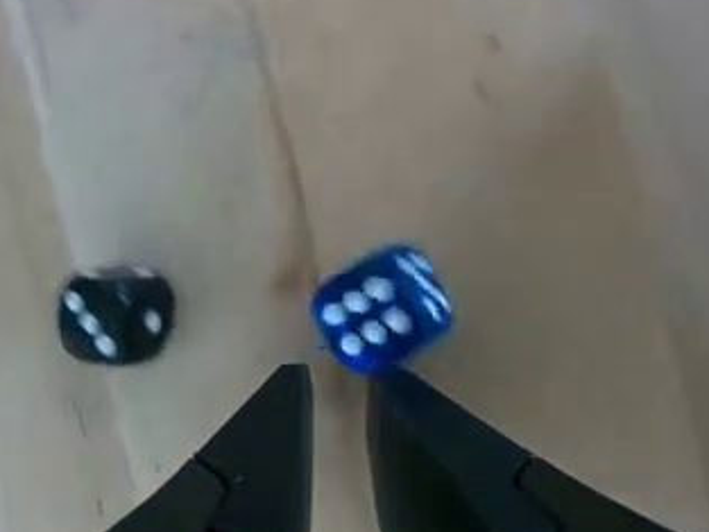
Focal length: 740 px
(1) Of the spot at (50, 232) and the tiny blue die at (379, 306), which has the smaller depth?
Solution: tiny blue die at (379, 306)
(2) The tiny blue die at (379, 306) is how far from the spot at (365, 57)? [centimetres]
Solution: 3.5
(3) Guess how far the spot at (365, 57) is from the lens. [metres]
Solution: 0.105
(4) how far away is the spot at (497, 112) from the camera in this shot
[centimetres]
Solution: 10.1
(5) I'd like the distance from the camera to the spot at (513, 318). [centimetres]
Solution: 10.3
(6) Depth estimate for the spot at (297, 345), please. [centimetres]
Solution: 11.5
